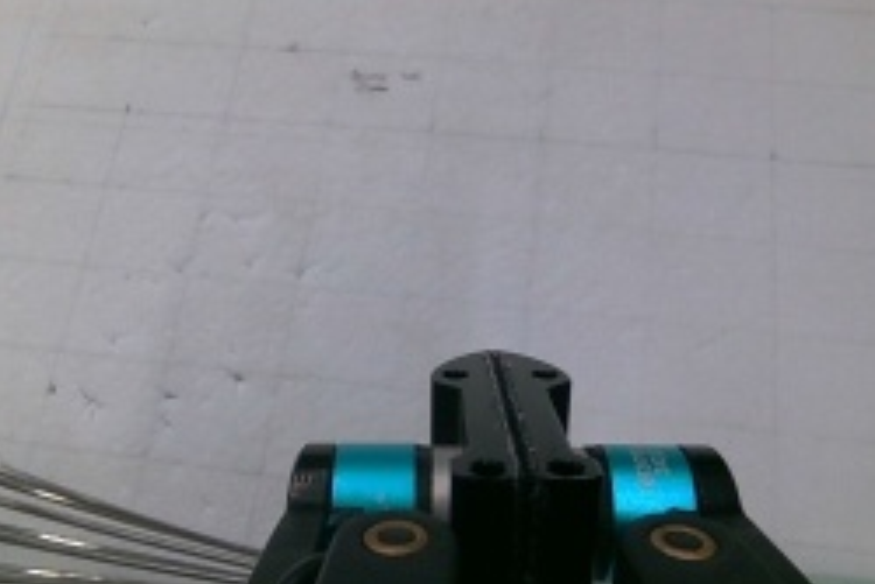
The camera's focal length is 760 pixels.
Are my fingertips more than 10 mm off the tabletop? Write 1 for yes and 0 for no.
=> 1
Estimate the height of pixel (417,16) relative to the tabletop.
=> 0 mm
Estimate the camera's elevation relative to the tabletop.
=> 142 mm
